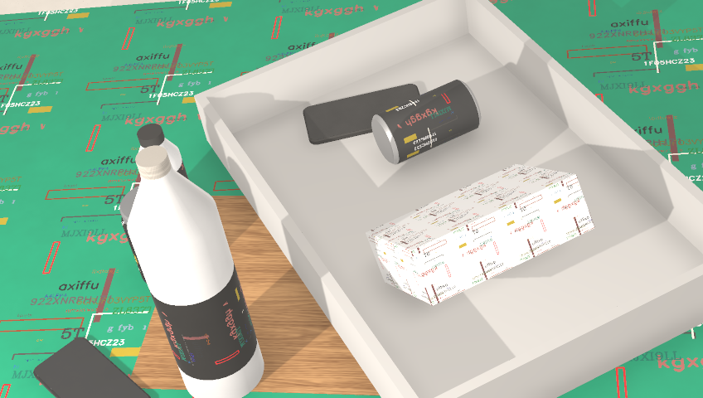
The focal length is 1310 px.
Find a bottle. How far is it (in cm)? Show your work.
Location: (193, 281)
Endpoints: (148, 286), (232, 260)
Size in the image = √((232 − 148)² + (286 − 260)²) = 88 px
Actual size ≈ 8.4 cm
Distance = focal length × actual size ÷ size in the image = 1310 × 8.4 ÷ 88 = 125.0 cm
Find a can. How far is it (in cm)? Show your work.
Location: (426, 121)
Endpoints: (377, 143), (476, 100)
Size in the image = √((476 − 377)² + (143 − 100)²) = 108 px
Actual size ≈ 13.1 cm
Distance = focal length × actual size ÷ size in the image = 1310 × 13.1 ÷ 108 = 158.9 cm
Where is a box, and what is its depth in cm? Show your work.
Location: (480, 231)
Endpoints: (382, 276), (579, 186)
Size in the image = √((579 − 382)² + (276 − 186)²) = 217 px
Actual size ≈ 24.2 cm
Distance = focal length × actual size ÷ size in the image = 1310 × 24.2 ÷ 217 = 146.1 cm
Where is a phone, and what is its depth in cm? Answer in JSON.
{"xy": [352, 114], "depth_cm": 168.3}
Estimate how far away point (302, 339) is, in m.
1.428
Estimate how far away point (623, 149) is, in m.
1.501
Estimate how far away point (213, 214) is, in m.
1.244
